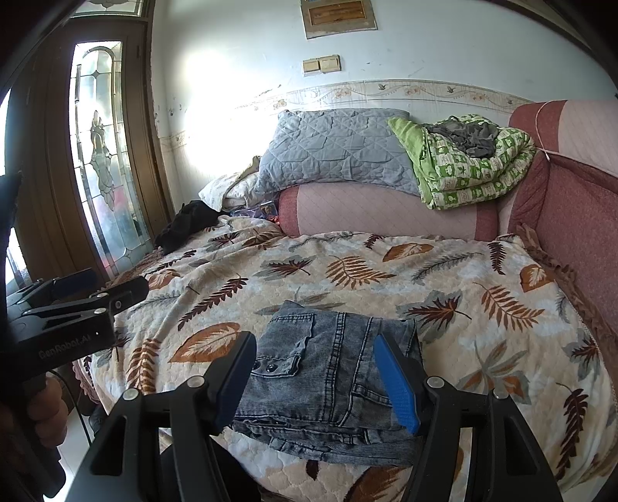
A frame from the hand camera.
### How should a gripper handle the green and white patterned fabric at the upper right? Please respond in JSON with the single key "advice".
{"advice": "Pinch a thick fold firmly and lift slowly, taking care not to drag along the dark grey cloth resting on top."}

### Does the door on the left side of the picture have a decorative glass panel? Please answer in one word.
Yes

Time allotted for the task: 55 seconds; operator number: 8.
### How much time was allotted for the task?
55 seconds

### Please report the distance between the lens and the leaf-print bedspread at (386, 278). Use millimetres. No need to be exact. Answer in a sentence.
From the lens, the leaf-print bedspread at (386, 278) is about 519 millimetres away.

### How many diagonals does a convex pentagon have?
A convex pentagon has five diagonals.

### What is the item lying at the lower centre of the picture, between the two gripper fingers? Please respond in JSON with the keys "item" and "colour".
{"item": "folded denim garment", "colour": "grey-blue"}

